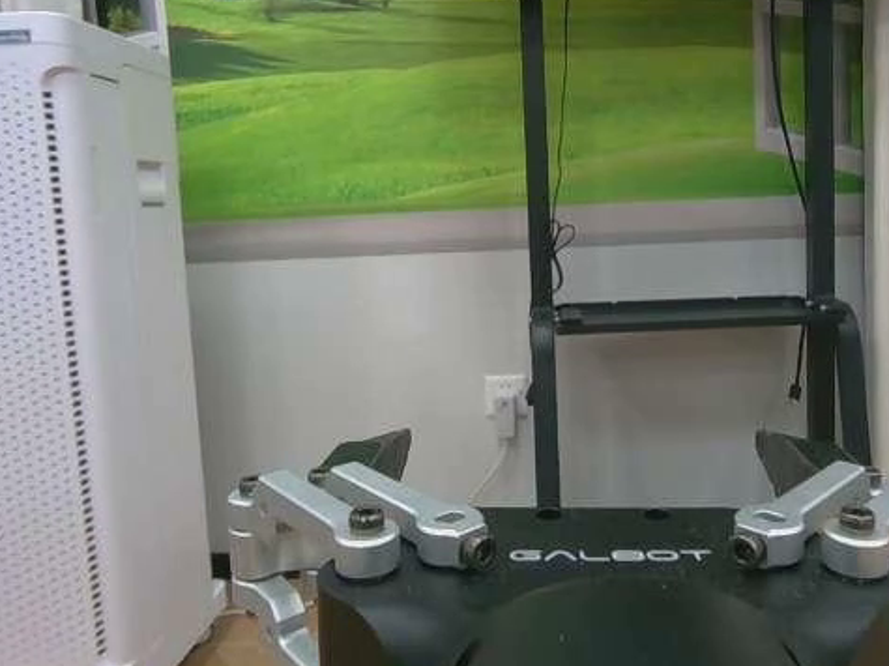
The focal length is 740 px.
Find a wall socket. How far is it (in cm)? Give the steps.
Pixel: (506, 406)
Edge pixels: (506, 376), (506, 438)
Size in the image = 438 - 376 = 62 px
Actual size ≈ 12.5 cm
Depth = focal length × actual size / size in the image = 740 × 12.5 / 62 = 149.2 cm
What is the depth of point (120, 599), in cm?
105.5
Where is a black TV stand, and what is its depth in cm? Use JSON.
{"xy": [826, 313], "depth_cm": 122.6}
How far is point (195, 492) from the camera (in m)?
1.271
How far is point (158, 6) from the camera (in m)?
1.466
